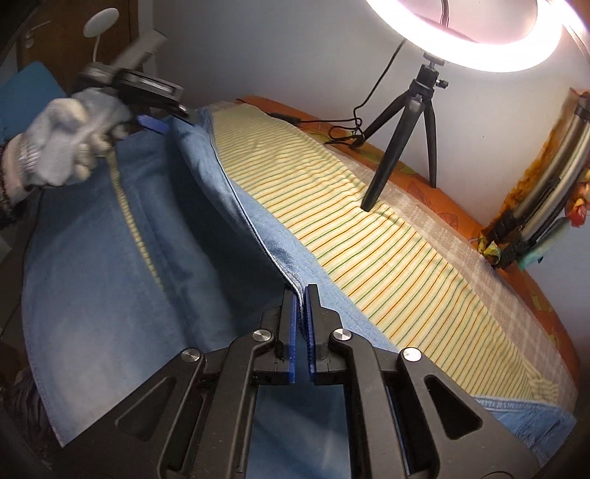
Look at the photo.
Prompt: Say how far pixel (252,342) is from pixel (446,202). Use m. Round it. Format: JSON
Response: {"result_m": 0.37}

Prompt: distance from camera to pixel (151,185) (m)? Round it. Format: JSON
Response: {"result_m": 0.27}

Prompt: i need the depth for pixel (280,100)
Use m. Round it. Format: JSON
Response: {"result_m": 0.51}

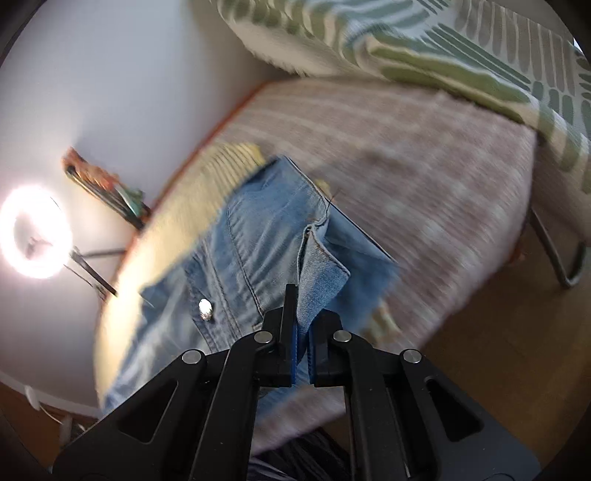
Prompt: Say how far pixel (241,123) is from pixel (327,373). Use m. Round it. Format: JSON
Response: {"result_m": 0.62}

Prompt: distance from camera to pixel (494,200) (m)? Round it. Format: JSON
Response: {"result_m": 0.17}

Prompt: i need the depth for pixel (327,373)
Use m. Round it. Format: JSON
Response: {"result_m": 0.06}

